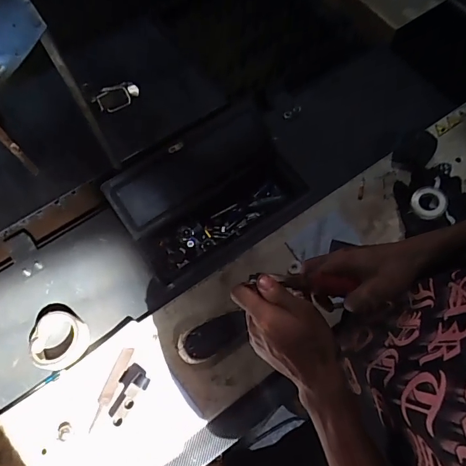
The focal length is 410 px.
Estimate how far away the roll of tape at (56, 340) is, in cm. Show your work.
Edge pixels: (59, 309), (59, 371)
True size ≈ 11.1 cm
Size in pixels = 371 − 309 = 62 px
Depth = focal length × true size / size in pixels = 410 × 11.1 / 62 = 73.4 cm
